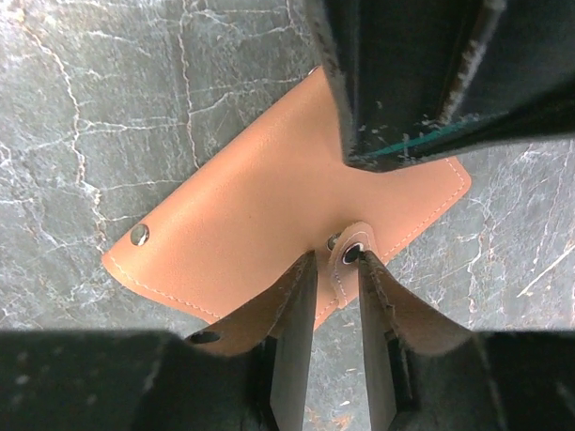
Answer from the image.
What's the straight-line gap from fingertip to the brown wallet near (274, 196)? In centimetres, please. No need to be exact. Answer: 3
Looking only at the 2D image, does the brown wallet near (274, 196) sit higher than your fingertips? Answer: yes
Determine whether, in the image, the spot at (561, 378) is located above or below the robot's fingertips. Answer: below
